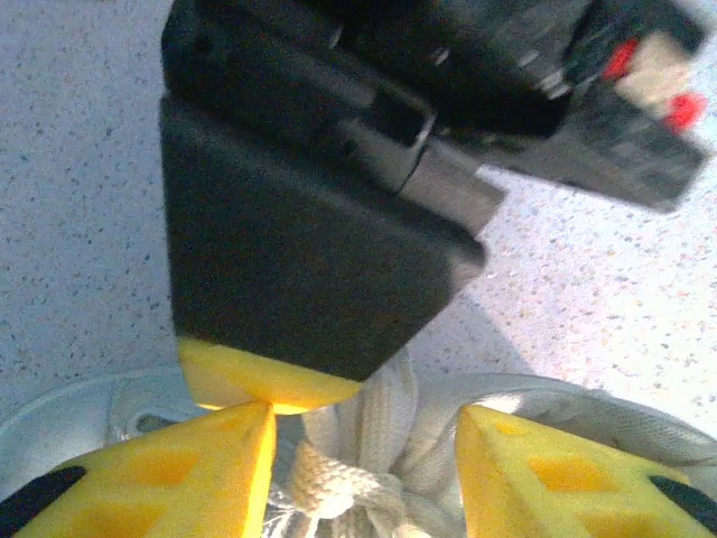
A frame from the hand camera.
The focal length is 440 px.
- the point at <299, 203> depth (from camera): 66 millimeters
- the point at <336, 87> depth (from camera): 67 millimeters
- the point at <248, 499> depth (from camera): 82 millimeters
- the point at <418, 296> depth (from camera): 78 millimeters
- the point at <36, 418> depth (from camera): 146 millimeters
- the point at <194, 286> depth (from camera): 69 millimeters
